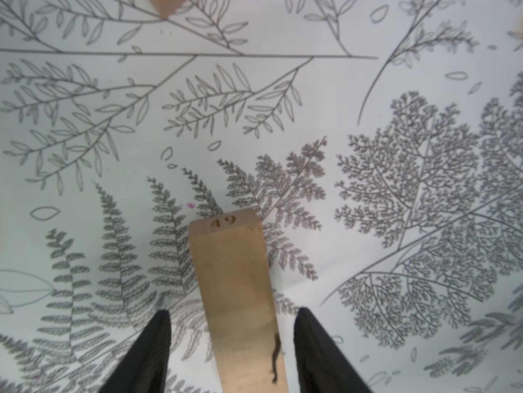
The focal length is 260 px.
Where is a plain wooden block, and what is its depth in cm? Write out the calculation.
Pixel: (226, 240)
Endpoints: (207, 318), (274, 306)
Size in pixels = sqrt((274 - 207)^2 + (318 - 306)^2) = 68 px
True size ≈ 2.3 cm
Distance from the camera = focal length * true size / size in pixels = 260 * 2.3 / 68 = 8.8 cm
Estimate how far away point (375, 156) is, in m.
0.100
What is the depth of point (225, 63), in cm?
8.7
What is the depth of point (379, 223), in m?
0.107
